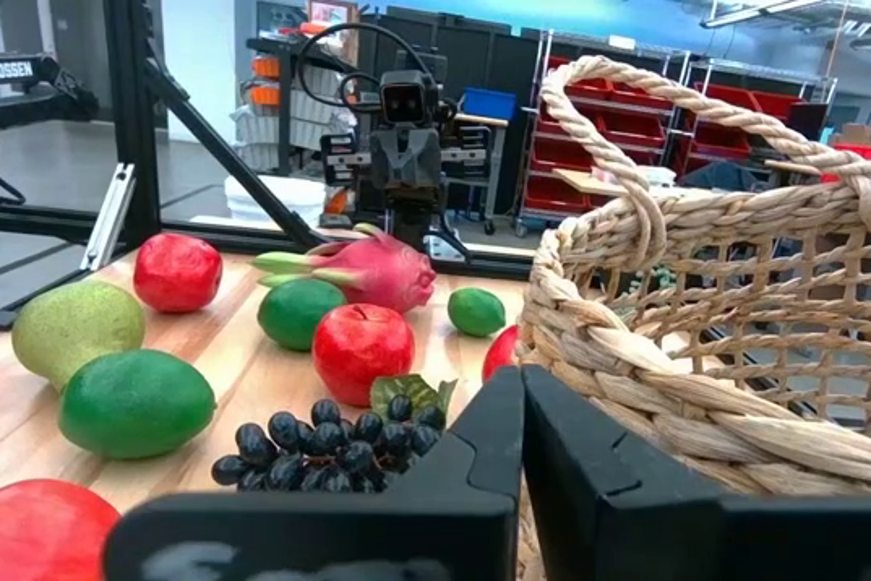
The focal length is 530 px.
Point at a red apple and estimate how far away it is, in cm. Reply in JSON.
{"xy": [364, 335], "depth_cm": 39.3}
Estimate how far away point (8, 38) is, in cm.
450.9
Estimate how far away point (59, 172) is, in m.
3.692
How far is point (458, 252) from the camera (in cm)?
76.6
